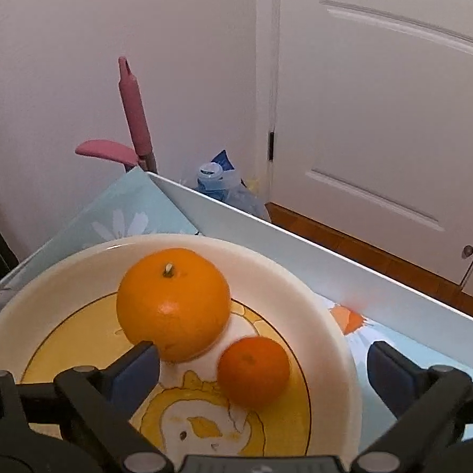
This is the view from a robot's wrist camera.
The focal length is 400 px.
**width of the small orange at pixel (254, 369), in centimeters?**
3.7 centimeters

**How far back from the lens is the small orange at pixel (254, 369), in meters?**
0.180 meters

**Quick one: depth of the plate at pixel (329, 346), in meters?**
0.192 meters

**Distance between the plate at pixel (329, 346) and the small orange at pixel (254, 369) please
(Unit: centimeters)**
4.0 centimeters

